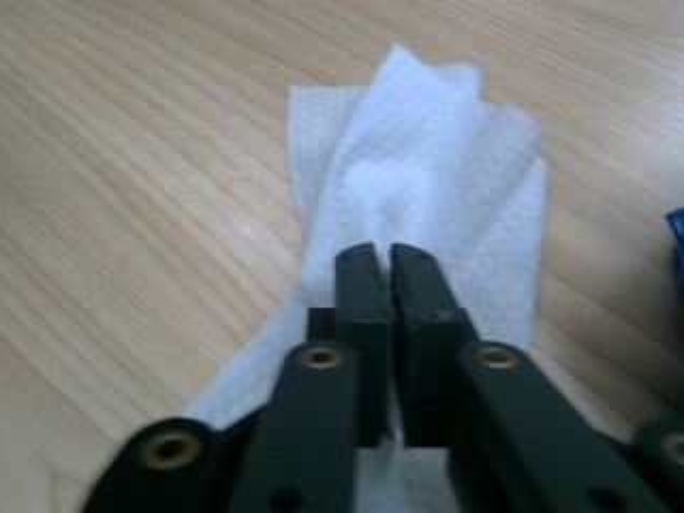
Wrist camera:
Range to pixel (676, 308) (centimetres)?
11 centimetres
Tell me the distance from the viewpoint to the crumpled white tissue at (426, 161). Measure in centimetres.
12 centimetres
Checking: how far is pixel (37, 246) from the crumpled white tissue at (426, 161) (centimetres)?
11 centimetres
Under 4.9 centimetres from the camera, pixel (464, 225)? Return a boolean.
false
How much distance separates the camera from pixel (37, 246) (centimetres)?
12 centimetres
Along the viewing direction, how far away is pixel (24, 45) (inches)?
6 inches
